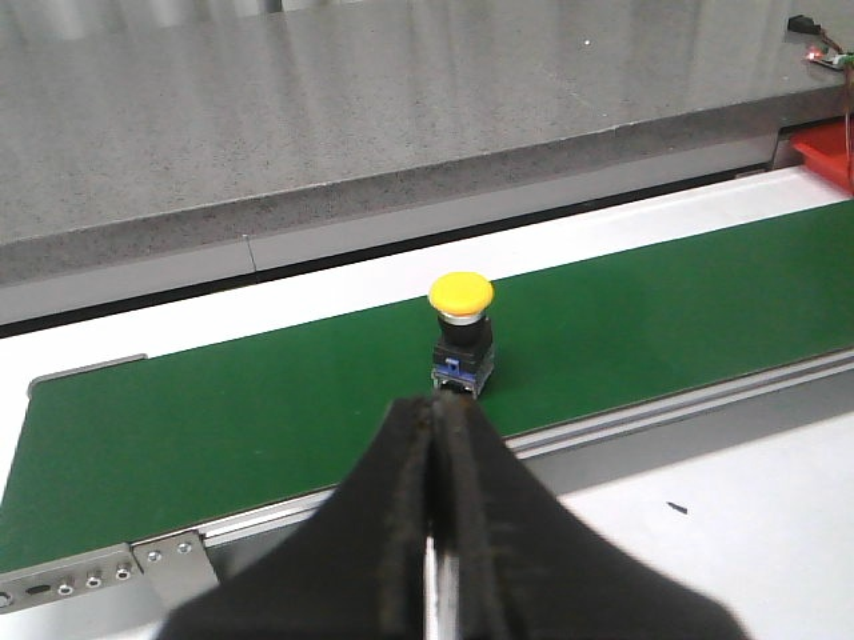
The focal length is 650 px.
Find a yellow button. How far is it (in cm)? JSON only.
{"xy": [461, 292], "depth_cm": 36.7}
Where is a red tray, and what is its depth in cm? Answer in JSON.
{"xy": [819, 143], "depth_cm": 74.8}
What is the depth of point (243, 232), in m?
0.607
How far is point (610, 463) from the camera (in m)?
0.451
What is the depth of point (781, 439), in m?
0.457
